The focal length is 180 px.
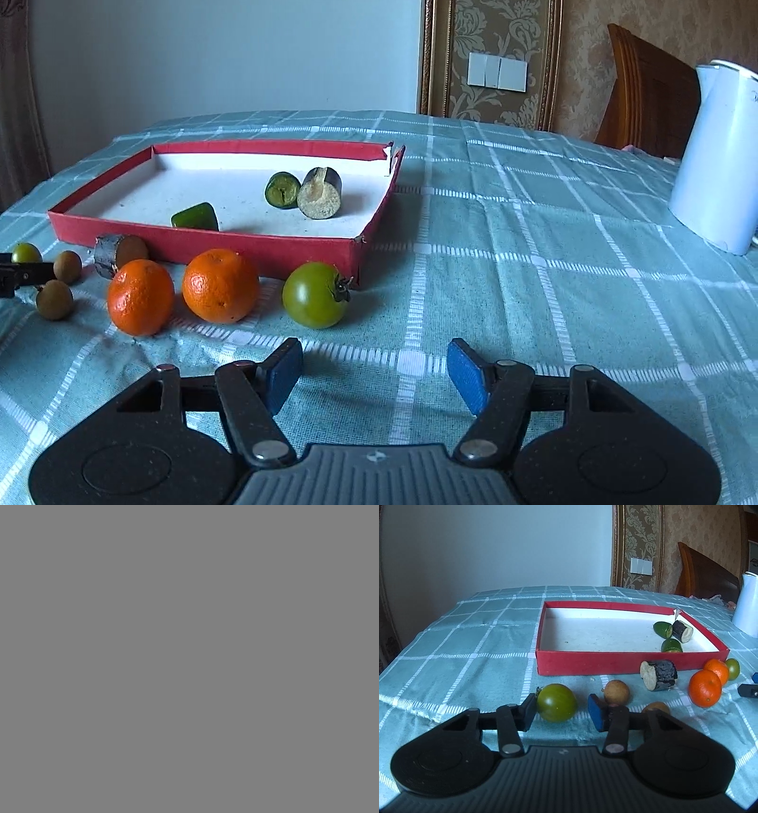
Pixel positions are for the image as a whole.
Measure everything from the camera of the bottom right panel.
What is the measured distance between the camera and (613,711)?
0.094 metres

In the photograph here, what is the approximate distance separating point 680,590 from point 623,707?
1.335m

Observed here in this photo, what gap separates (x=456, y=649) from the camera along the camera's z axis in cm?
25.5

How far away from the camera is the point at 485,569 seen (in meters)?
0.707

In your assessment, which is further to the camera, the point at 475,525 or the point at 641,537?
the point at 641,537

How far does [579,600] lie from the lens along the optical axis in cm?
48.3

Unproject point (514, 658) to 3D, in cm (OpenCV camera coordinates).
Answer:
(-6.7, 0.4, 23.6)

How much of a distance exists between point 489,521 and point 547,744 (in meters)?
0.890

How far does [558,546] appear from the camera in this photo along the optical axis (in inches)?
29.70

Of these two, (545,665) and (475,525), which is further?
(475,525)

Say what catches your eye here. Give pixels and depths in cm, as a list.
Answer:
- red tray [627, 664]: 19.1 cm
- green tomato [557, 703]: 13.6 cm
- counter [450, 658]: 23.1 cm

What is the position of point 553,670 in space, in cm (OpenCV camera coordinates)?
(-1.1, 1.8, 19.6)

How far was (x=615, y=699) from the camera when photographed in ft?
0.514

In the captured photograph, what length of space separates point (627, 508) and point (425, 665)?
1056 mm

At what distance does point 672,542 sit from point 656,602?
0.848 metres

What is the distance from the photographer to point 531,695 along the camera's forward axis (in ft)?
0.451

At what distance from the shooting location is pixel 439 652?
246mm

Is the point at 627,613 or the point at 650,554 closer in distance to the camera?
the point at 627,613
